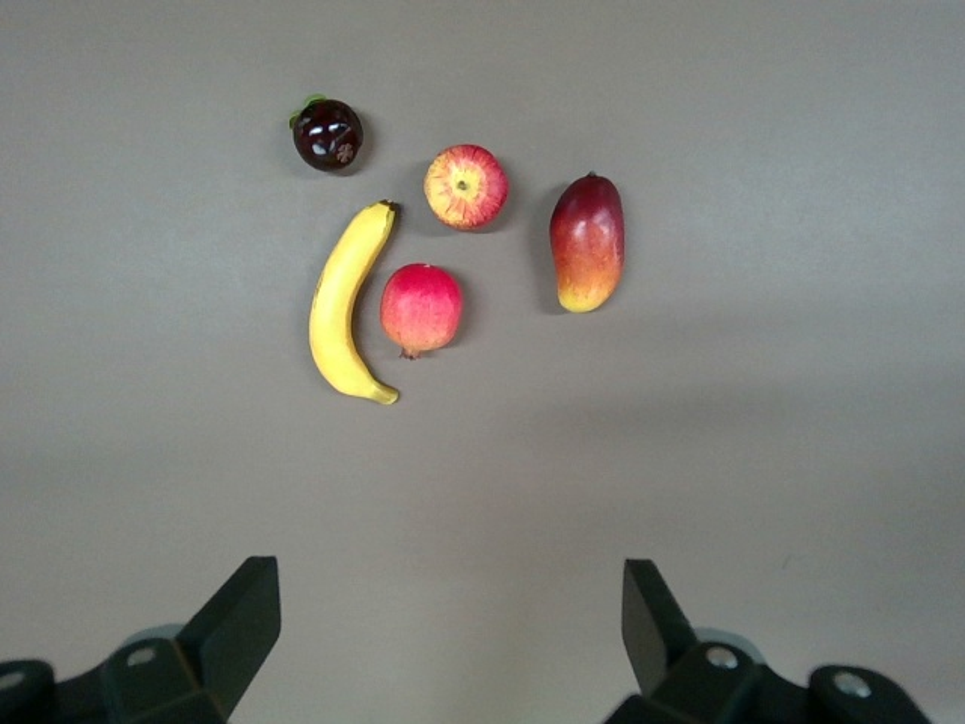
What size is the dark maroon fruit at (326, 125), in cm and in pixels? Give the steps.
Real span ~ 5.8 cm
Opposite edges: (326, 98), (326, 169)
Span in the image = 169 - 98 = 71 px
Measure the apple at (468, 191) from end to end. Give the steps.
Real span ~ 7.1 cm
Opposite edges: (446, 148), (485, 225)
Span in the image = sqrt((485 - 446)**2 + (225 - 148)**2) = 86 px
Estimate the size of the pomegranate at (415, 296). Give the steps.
Real span ~ 7.7 cm
Opposite edges: (403, 268), (439, 348)
Span in the image = sqrt((439 - 403)**2 + (348 - 268)**2) = 88 px
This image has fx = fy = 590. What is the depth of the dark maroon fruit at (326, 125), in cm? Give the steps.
Depth = focal length * real span / span in the image = 590 * 5.8 / 71 = 48.2 cm
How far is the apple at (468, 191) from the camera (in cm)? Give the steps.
Depth = focal length * real span / span in the image = 590 * 7.1 / 86 = 48.7 cm
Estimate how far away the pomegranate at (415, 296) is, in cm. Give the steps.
Depth = focal length * real span / span in the image = 590 * 7.7 / 88 = 51.6 cm
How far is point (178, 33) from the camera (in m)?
0.529
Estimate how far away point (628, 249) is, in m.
0.568
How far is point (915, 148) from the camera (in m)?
0.558
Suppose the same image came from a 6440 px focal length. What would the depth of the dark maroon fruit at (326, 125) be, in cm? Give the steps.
Depth = focal length * real span / span in the image = 6440 * 5.8 / 71 = 526.1 cm
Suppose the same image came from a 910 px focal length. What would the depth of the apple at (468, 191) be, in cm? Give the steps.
Depth = focal length * real span / span in the image = 910 * 7.1 / 86 = 75.1 cm
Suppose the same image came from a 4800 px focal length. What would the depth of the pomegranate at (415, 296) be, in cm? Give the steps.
Depth = focal length * real span / span in the image = 4800 * 7.7 / 88 = 420.0 cm
